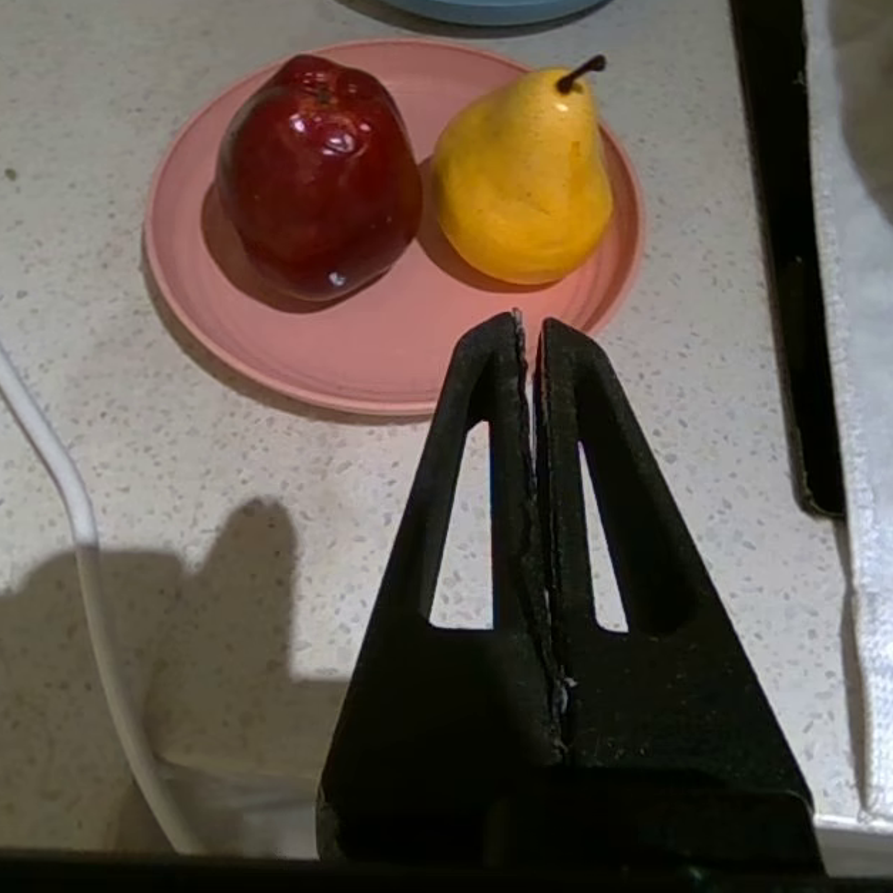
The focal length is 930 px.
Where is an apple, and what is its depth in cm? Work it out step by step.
Position in the image: (321, 197)
Edges: (267, 81), (374, 278)
Apparent size = √((374 - 267)² + (278 - 81)²) = 224 px
True size ≈ 7.7 cm
Distance from the camera = focal length · true size / apparent size = 930 · 7.7 / 224 = 32.0 cm
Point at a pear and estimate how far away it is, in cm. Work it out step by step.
Position in the image: (517, 157)
Edges: (517, 80), (527, 283)
Apparent size = √((527 - 517)² + (283 - 80)²) = 203 px
True size ≈ 7.4 cm
Distance from the camera = focal length · true size / apparent size = 930 · 7.4 / 203 = 33.9 cm
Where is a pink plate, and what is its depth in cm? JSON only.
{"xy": [352, 353], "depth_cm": 34.0}
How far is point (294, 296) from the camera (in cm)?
35.2
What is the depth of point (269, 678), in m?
0.28
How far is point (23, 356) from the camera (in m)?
0.34
